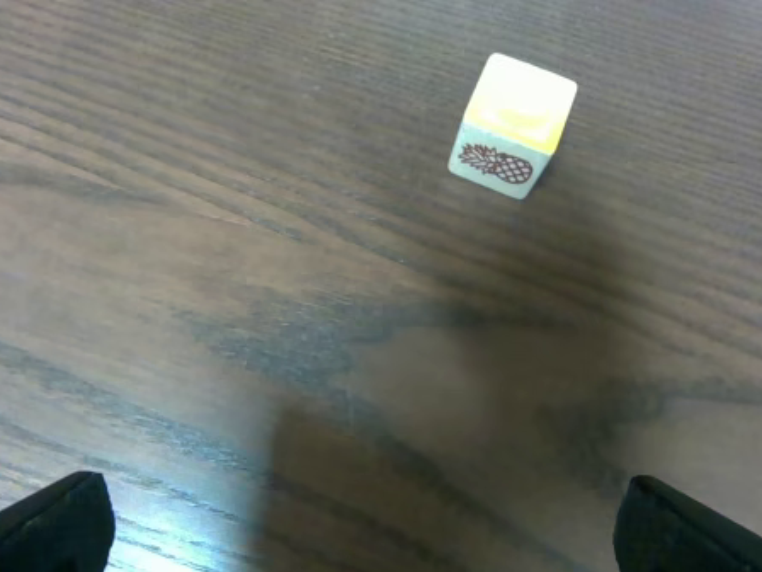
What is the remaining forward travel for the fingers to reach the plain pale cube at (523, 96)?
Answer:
About 111 mm, forward only.
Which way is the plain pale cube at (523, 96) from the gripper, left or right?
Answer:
Right.
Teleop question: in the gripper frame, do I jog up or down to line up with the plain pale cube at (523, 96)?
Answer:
Move the gripper up.
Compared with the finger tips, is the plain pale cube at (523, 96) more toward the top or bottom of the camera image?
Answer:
The plain pale cube at (523, 96) is nearer the top of the camera image than the finger tips.
